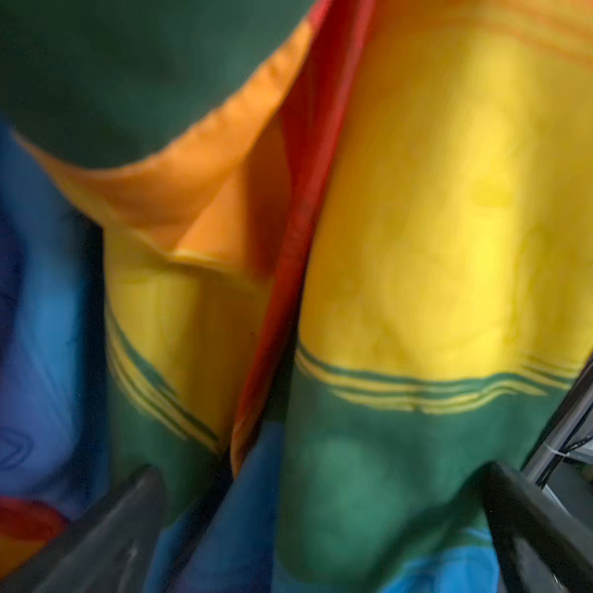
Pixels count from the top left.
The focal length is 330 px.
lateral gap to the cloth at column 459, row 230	right by 0.03 m
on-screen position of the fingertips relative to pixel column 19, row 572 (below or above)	above
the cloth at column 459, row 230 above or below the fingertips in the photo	above
